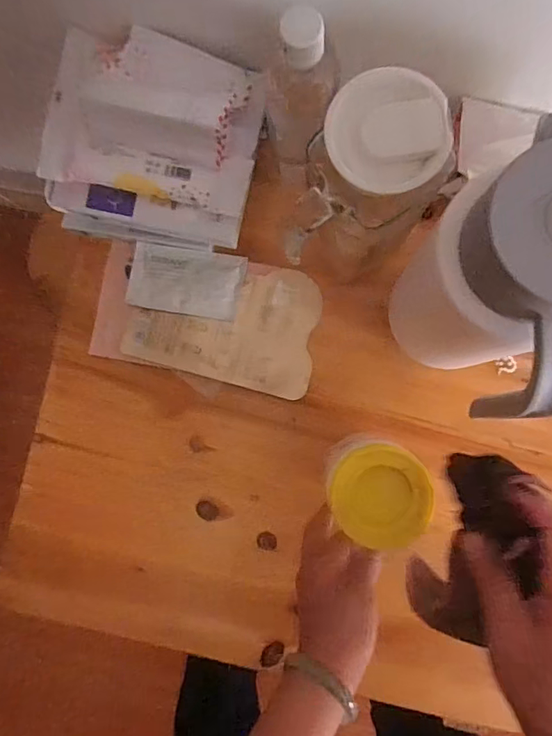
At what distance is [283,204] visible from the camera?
49.2 cm

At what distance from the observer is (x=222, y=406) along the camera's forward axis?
1.690 feet

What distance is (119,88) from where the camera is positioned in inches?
15.59

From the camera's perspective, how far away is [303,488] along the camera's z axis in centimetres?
50.7

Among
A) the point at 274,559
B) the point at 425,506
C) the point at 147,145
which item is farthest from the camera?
the point at 274,559

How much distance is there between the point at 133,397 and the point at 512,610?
39.4 centimetres

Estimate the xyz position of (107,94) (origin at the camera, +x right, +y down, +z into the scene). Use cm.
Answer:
(-13.7, -22.3, 39.4)

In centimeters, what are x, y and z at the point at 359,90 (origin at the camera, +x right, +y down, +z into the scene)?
(5.3, -17.4, 30.4)

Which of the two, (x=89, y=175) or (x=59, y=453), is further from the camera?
(x=59, y=453)

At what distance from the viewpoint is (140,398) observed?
0.52m

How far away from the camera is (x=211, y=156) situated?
1.377 ft

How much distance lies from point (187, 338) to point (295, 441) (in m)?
0.16

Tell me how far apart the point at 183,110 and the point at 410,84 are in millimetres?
191

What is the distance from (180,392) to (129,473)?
0.10 meters

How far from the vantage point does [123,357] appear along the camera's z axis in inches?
20.37

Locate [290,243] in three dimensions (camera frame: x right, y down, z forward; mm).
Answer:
(15, -129, 502)

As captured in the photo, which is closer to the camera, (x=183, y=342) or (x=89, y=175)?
(x=89, y=175)

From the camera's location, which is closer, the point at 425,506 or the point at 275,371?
the point at 425,506

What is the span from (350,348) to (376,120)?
0.24 metres

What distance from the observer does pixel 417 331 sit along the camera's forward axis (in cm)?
47.9

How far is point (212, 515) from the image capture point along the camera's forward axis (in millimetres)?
509

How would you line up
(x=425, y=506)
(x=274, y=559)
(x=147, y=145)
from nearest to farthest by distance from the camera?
(x=425, y=506) < (x=147, y=145) < (x=274, y=559)

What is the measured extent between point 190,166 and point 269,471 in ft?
1.01
